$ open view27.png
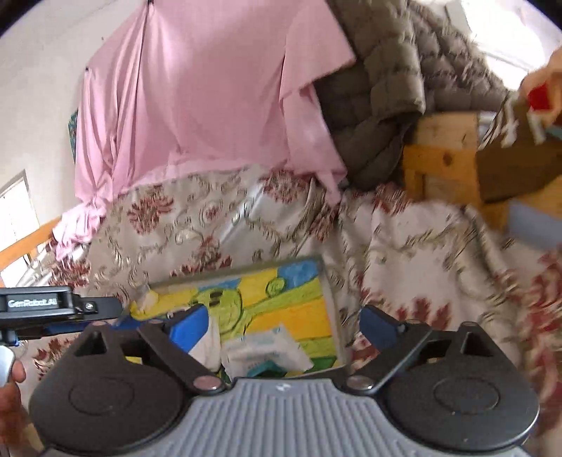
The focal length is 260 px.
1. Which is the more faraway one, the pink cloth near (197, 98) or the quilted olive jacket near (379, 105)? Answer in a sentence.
The pink cloth is more distant.
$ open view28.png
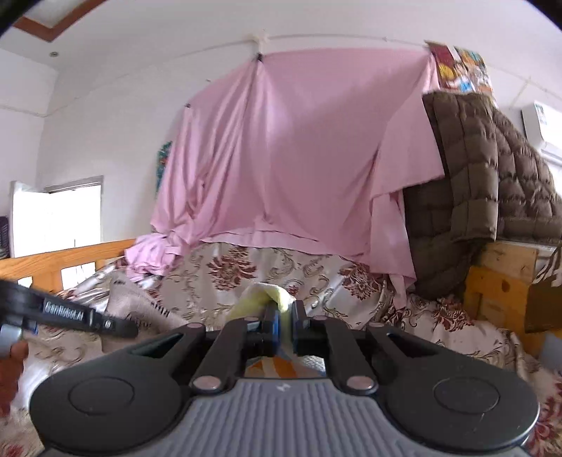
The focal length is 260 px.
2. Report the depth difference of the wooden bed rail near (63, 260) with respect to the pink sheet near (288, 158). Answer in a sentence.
That's about -501 millimeters.
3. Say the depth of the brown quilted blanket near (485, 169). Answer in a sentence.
I'd estimate 469 millimeters.
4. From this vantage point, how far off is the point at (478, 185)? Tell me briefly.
477 millimeters, roughly.
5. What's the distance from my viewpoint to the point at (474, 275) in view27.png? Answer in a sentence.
Its depth is about 210 millimeters.
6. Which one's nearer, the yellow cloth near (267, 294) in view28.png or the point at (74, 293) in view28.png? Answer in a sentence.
The yellow cloth near (267, 294) in view28.png is closest.
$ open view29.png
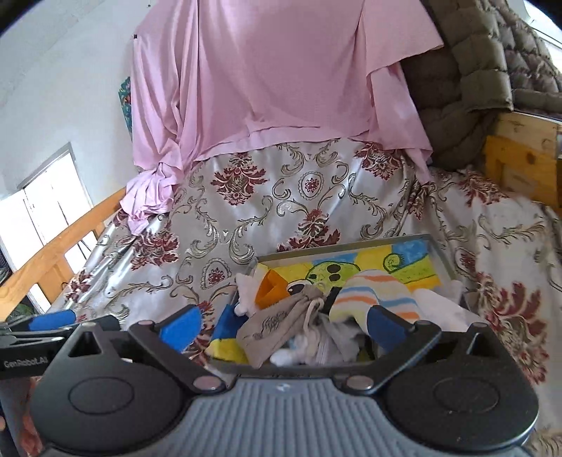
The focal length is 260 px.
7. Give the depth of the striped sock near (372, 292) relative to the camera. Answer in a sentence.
It's roughly 292 millimeters from the lens.
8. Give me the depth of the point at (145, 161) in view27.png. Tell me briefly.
Close to 882 millimeters.
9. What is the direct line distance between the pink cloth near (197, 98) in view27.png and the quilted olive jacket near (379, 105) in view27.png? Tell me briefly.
Approximately 703 millimeters.
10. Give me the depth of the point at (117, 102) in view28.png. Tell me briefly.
Roughly 1282 millimeters from the viewpoint.
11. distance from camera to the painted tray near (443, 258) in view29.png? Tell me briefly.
Looks like 377 millimeters.
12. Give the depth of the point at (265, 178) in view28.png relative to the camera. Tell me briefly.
Approximately 1050 millimeters.
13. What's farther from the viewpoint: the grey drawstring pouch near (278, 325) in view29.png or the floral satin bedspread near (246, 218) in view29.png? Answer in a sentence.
The floral satin bedspread lies farther out.
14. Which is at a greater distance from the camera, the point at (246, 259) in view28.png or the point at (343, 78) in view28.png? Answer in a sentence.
It's the point at (343, 78) in view28.png.
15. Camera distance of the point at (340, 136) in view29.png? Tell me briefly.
696 millimeters.
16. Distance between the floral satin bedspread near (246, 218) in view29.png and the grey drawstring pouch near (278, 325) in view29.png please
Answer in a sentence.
It comes to 318 millimeters.
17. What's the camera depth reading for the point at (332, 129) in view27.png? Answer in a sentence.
I'd estimate 648 millimeters.
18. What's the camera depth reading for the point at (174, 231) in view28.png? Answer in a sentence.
Its depth is about 1033 millimeters.
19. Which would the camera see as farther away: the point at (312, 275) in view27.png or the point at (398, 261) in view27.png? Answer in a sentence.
The point at (312, 275) in view27.png is deeper.
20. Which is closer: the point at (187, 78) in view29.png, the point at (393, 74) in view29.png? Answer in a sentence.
It's the point at (393, 74) in view29.png.
